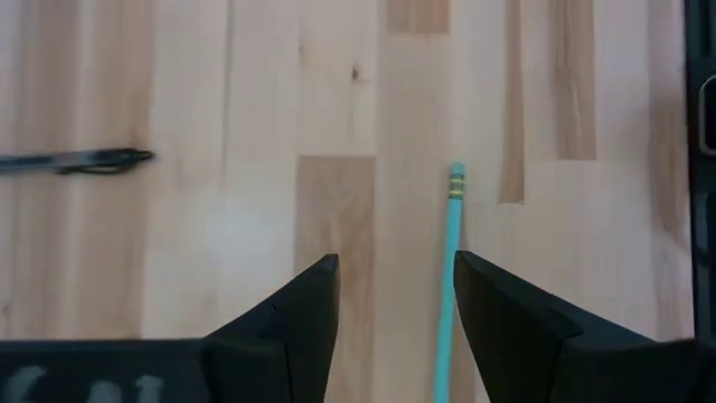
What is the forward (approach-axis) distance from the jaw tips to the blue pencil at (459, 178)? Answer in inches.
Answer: Roughly 4.0 inches.
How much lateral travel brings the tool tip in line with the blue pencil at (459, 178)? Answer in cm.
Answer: Right by 4.5 centimetres.
